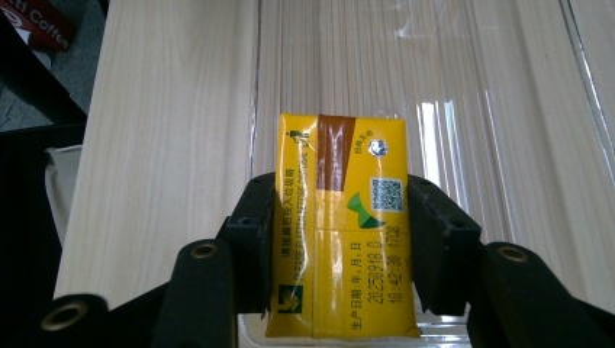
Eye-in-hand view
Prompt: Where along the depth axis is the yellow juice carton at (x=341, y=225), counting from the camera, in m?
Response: about 0.075 metres

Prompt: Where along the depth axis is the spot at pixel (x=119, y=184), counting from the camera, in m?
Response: about 0.215 metres

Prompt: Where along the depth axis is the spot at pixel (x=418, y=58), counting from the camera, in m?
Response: about 0.237 metres

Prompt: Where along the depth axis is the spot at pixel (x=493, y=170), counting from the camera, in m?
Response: about 0.210 metres

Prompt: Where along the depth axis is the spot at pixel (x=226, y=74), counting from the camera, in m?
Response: about 0.238 metres

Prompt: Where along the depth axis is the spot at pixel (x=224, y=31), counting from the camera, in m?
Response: about 0.250 metres

